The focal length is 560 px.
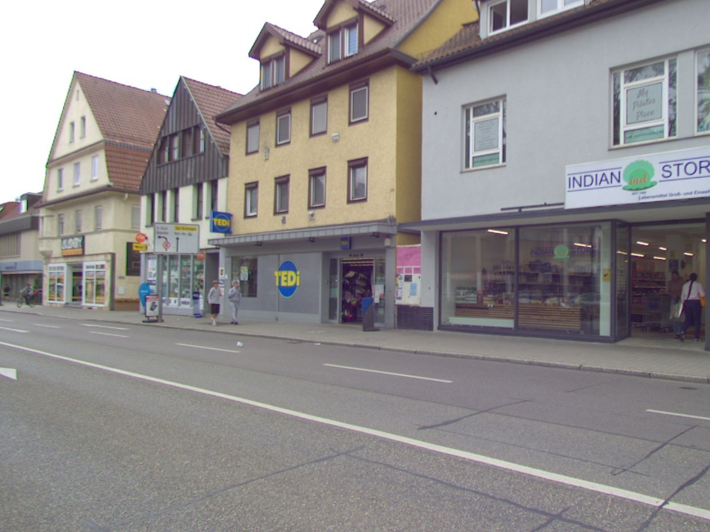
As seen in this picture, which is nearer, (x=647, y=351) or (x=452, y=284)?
(x=647, y=351)

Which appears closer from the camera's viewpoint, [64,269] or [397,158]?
[397,158]

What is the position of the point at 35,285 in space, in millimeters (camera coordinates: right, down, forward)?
(-28062, 1661, 53842)

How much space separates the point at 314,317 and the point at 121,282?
1904cm

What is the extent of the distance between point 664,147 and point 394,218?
8540 mm

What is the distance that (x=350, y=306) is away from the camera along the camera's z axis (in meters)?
21.7

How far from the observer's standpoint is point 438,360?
11868 millimetres

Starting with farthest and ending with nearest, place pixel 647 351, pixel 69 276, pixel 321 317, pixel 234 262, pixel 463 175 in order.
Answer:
1. pixel 69 276
2. pixel 234 262
3. pixel 321 317
4. pixel 463 175
5. pixel 647 351

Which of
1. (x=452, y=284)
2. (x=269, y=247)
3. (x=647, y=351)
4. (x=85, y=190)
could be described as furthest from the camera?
(x=85, y=190)

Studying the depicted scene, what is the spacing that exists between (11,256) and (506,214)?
6187 centimetres

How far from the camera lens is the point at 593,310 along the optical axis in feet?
44.8

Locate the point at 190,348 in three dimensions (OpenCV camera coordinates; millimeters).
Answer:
(-3866, 1924, 13956)

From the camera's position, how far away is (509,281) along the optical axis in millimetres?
18674

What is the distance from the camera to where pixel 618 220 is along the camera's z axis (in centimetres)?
1319

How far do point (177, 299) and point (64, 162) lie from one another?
18250 mm

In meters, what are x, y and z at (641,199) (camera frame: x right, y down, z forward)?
(6.15, -1.39, 11.49)

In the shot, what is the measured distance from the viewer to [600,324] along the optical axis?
1329 centimetres

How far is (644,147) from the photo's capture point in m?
12.4

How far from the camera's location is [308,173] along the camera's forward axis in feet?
71.9

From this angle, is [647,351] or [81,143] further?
[81,143]

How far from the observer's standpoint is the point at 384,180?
1872cm

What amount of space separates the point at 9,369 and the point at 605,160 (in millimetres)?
12903

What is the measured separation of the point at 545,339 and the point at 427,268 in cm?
439
